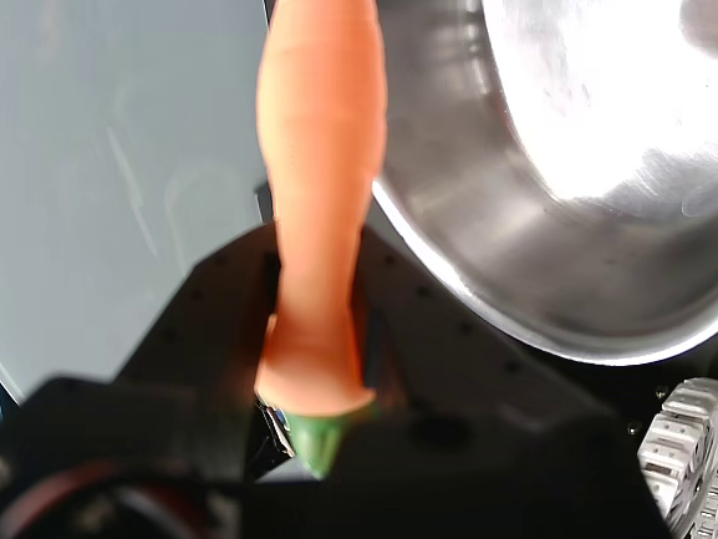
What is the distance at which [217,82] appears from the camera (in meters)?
0.436

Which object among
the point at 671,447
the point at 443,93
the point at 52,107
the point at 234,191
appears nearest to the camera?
the point at 671,447

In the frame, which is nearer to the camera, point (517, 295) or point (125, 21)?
point (517, 295)

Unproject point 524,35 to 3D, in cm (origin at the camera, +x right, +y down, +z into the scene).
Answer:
(9.0, -12.6, 25.5)

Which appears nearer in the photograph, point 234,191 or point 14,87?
point 14,87

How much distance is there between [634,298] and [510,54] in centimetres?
14.8

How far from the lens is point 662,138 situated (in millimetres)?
223

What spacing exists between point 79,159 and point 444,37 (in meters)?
0.309

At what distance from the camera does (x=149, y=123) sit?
418mm

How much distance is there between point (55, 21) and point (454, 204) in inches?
13.09

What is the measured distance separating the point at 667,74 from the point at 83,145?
41.8 centimetres

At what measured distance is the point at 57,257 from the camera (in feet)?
1.355

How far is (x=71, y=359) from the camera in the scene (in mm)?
457

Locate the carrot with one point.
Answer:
[322, 154]

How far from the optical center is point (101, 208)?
423mm

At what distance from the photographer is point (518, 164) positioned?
28.7 cm

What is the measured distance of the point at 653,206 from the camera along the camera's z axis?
0.242 metres

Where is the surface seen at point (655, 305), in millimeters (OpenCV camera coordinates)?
(121, 15, 192)
